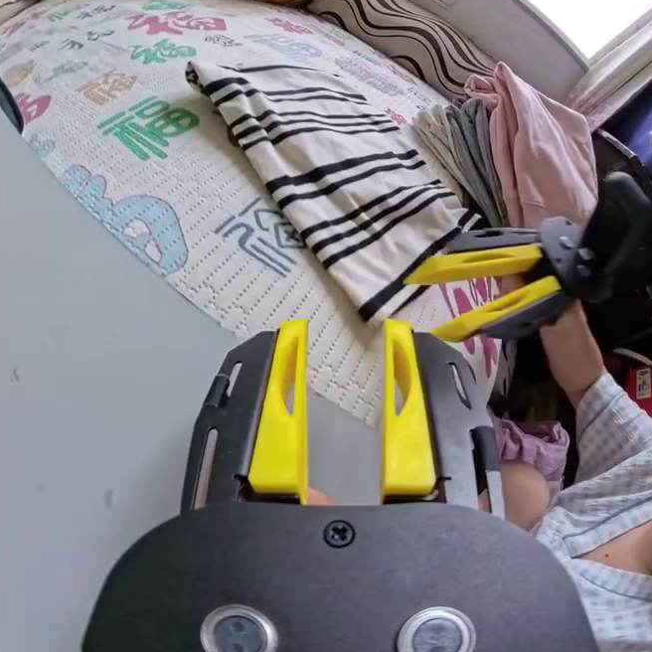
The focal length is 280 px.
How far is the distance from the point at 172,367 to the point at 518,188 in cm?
51.4

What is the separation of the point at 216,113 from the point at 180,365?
0.938 ft

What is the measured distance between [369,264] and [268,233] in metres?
0.095

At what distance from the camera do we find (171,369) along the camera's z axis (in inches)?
5.83

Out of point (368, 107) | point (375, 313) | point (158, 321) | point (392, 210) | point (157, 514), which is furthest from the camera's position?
point (368, 107)

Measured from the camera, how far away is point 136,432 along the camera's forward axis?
0.128 metres

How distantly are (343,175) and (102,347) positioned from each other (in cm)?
27.7

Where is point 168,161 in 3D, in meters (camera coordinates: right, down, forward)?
(-0.145, -0.146, 0.203)

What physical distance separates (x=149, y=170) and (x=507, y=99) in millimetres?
565

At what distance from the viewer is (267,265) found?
20.3 cm

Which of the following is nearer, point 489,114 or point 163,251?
point 163,251

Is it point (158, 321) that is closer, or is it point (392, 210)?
point (158, 321)

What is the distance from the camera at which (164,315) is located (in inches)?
6.11

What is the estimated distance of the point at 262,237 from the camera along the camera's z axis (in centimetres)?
21.3

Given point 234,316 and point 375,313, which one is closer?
point 234,316

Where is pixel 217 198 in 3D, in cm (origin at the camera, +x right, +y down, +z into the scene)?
(-9.4, -10.7, 21.2)

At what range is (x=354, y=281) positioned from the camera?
0.760 ft

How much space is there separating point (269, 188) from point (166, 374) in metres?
0.182

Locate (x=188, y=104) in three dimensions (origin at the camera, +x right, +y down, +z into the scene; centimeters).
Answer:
(-16.6, -25.2, 23.9)

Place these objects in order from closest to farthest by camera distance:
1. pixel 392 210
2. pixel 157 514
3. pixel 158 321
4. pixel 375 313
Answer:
pixel 157 514, pixel 158 321, pixel 375 313, pixel 392 210

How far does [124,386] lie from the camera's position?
13.2 cm

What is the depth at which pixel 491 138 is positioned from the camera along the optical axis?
36.6 cm

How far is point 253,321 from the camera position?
181 mm
